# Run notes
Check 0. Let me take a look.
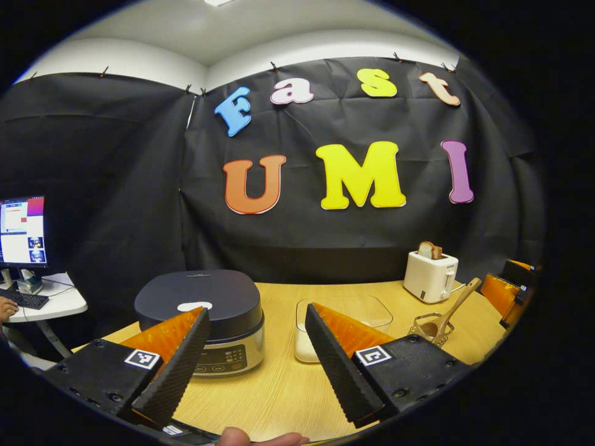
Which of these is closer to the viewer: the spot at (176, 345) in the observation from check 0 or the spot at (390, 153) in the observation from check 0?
The spot at (176, 345) in the observation from check 0

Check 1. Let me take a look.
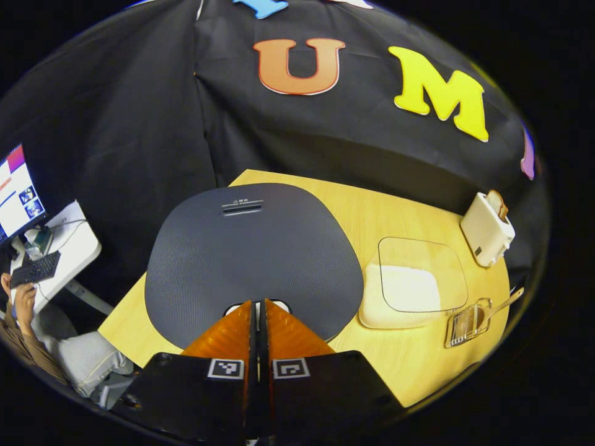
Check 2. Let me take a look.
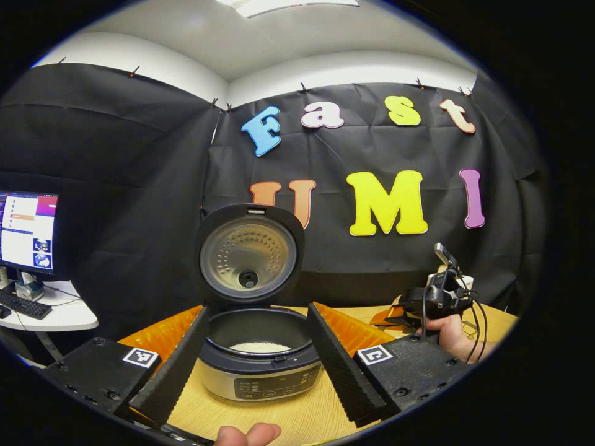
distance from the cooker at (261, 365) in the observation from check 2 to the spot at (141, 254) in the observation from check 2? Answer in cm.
~78.5 centimeters

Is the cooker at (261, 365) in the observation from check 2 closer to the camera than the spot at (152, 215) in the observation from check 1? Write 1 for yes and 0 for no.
1

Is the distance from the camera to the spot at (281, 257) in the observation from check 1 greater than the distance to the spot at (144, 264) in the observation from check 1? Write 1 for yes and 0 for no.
0

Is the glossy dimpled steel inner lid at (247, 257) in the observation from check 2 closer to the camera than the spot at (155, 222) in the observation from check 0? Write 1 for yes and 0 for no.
1

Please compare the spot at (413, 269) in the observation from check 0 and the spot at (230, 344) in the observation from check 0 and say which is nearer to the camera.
The spot at (230, 344) in the observation from check 0

